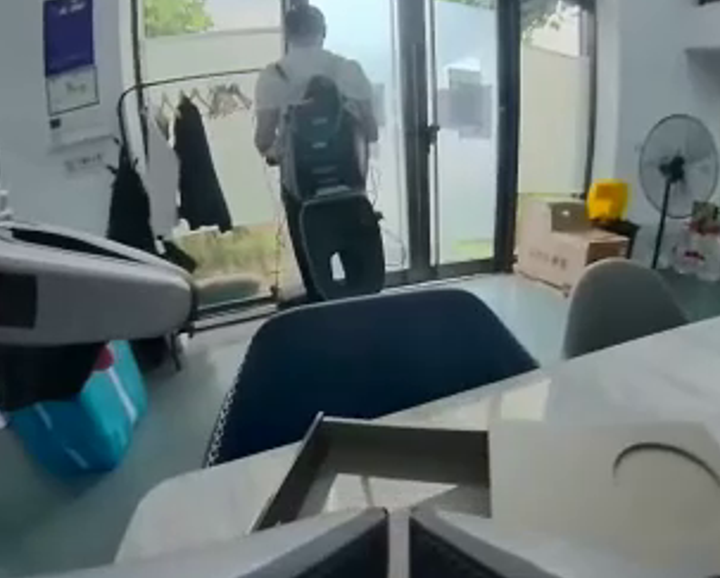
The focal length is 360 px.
- Of the two, the spot at [222, 381] and the spot at [386, 491], which one is farther back?
- the spot at [222, 381]
- For this image, determine the depth of the box near [383, 450].
- 0.26 m
- Check which of the spot at [569, 507] and the spot at [146, 148] is farther from the camera.
- the spot at [146, 148]
- Estimate, in the real 3D scene, the distance from the spot at [172, 198] to the box near [383, 450].
- 1.74 m
- Tell me the distance between the camera and the spot at [561, 67].
- 2.48 m
- How far does the spot at [466, 20] lie from the point of view of this shot?
- 2.21 m
- Now find how far the spot at [222, 381] is from the spot at [146, 148].
- 1.32 m
- What's the camera depth reading for the spot at [172, 198]?
- 1.63 m
